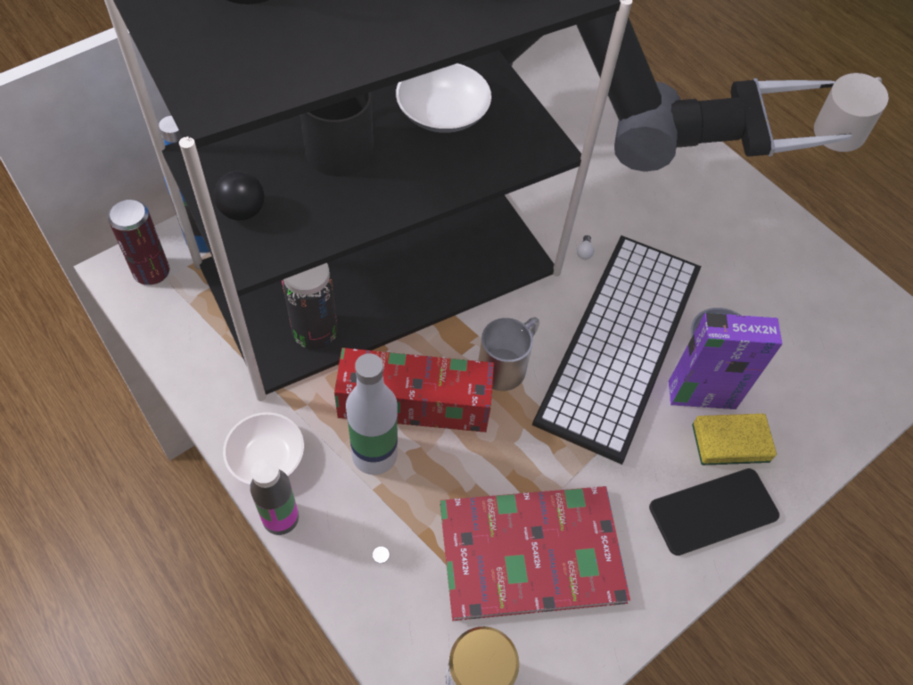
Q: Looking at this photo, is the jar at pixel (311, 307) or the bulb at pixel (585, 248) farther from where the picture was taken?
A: The bulb
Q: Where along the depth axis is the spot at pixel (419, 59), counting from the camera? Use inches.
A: 33.2 inches
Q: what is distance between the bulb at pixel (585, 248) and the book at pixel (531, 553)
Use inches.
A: 18.8 inches
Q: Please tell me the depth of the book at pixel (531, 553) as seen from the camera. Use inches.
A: 42.1 inches
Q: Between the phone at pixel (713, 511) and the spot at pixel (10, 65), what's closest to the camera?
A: The phone at pixel (713, 511)
